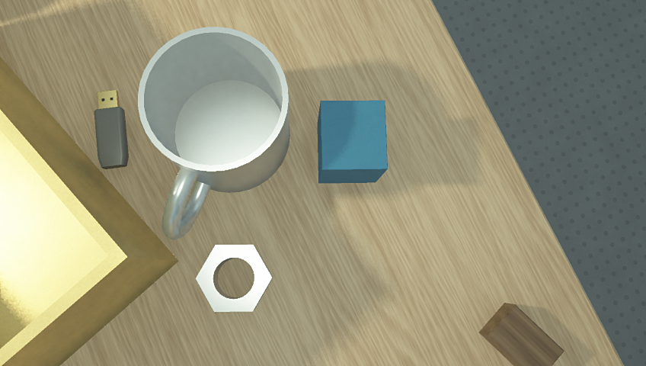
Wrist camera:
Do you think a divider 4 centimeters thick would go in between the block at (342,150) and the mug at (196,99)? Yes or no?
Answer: no
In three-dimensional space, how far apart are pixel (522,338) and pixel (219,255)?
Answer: 19 centimeters
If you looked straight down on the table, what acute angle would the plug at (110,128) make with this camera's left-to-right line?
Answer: 82 degrees
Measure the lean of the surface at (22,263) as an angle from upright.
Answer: 90 degrees
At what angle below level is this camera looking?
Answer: 81 degrees
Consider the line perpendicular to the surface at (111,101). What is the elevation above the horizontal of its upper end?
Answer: 90 degrees
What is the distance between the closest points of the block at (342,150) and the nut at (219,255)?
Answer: 6 centimeters
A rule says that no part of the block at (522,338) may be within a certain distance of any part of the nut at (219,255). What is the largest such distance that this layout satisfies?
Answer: 13 centimeters
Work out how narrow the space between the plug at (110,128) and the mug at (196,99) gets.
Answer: 3 centimeters
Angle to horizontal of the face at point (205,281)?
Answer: 0 degrees
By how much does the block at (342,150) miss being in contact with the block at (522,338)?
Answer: 11 centimeters
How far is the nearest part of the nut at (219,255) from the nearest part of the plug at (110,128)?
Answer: 8 centimeters
